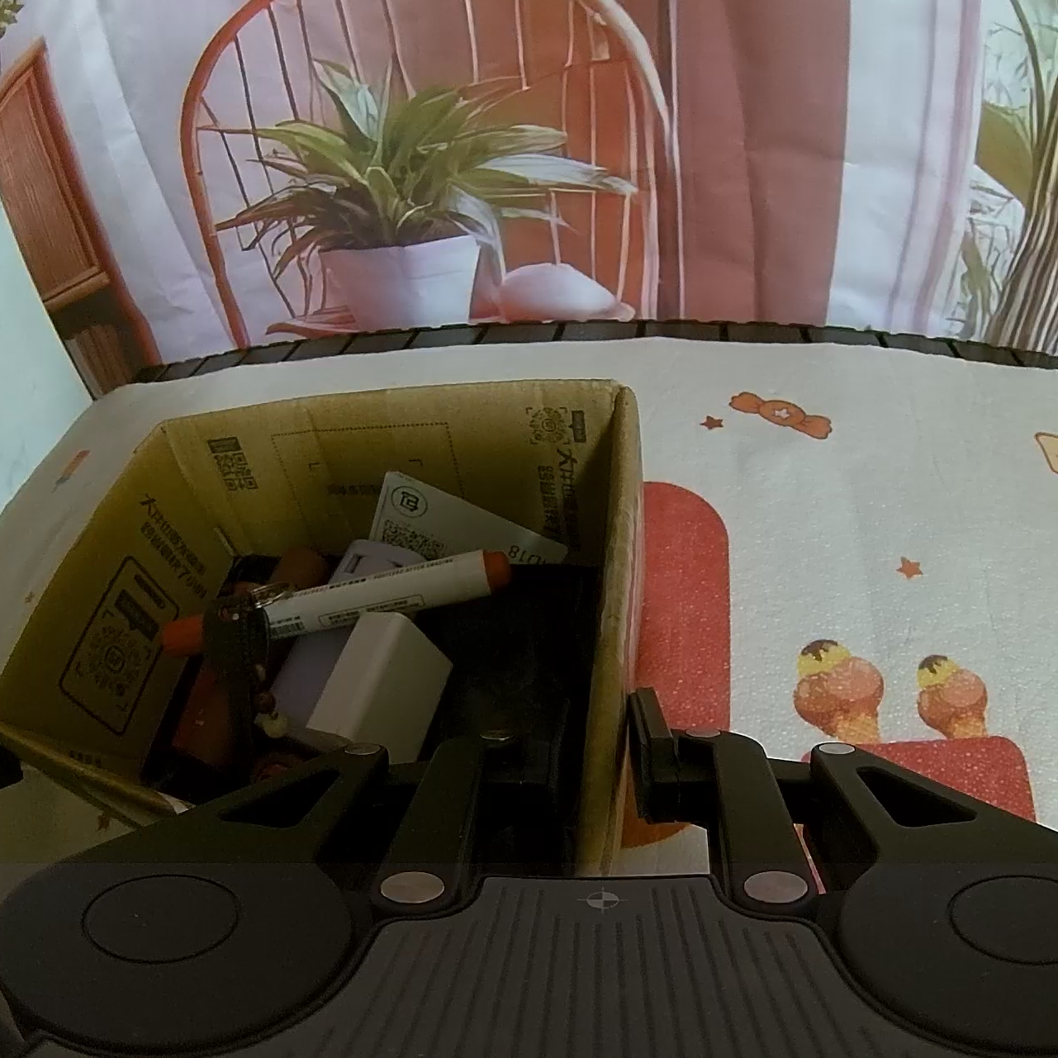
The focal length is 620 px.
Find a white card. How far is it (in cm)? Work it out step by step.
Pixel: (424, 519)
Edge pixels: (378, 503), (546, 563)
Apparent size = √((546 − 378)² + (563 − 503)²) = 178 px
Actual size ≈ 6.3 cm
Depth = focal length × actual size / apparent size = 620 × 6.3 / 178 = 21.9 cm
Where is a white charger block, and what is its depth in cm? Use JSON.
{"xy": [387, 679], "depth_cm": 15.0}
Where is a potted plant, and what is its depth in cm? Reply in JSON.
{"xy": [397, 195], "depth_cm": 35.9}
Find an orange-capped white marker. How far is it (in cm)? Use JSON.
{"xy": [470, 575], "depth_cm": 16.9}
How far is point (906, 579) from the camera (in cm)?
26.6
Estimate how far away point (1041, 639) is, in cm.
23.5
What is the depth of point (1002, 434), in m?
0.333
